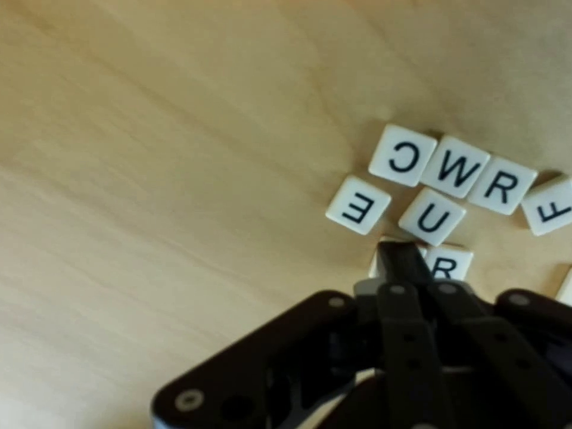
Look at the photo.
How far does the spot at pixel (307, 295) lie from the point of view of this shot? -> 0.185 m.
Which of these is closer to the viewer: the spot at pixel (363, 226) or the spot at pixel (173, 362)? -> The spot at pixel (363, 226).
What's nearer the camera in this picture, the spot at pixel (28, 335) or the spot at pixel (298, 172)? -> The spot at pixel (298, 172).
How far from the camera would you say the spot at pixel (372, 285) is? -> 0.146 m.
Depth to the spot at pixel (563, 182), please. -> 0.149 m.
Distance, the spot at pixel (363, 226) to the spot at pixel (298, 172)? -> 0.032 m.
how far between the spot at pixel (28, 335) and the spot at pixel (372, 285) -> 0.161 m.
